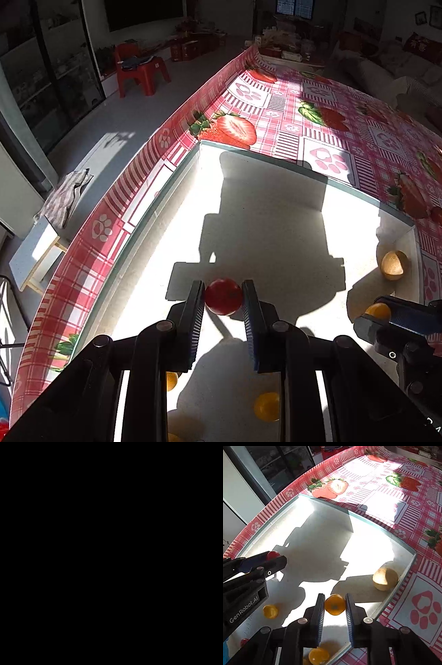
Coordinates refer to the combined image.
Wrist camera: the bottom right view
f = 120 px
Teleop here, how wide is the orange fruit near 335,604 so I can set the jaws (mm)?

19 mm

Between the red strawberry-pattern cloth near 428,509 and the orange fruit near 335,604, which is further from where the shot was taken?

the red strawberry-pattern cloth

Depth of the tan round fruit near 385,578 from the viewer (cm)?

11.4 cm

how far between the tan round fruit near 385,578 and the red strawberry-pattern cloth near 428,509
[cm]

17.3 cm

